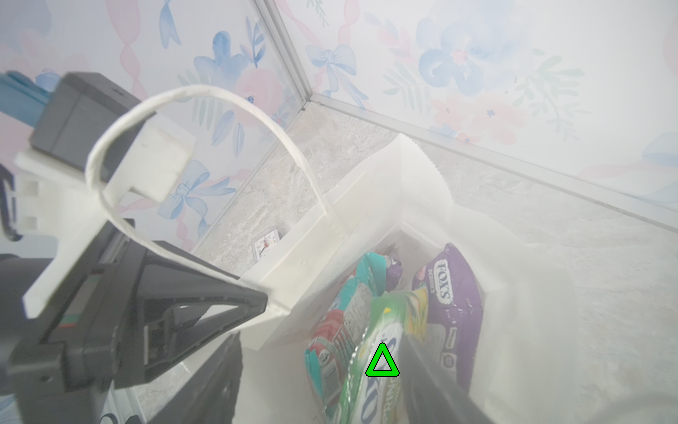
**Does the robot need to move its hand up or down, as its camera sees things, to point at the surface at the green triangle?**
Down, toward the surface at the green triangle.

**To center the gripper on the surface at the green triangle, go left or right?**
Right.

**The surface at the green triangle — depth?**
Around 0.161m.

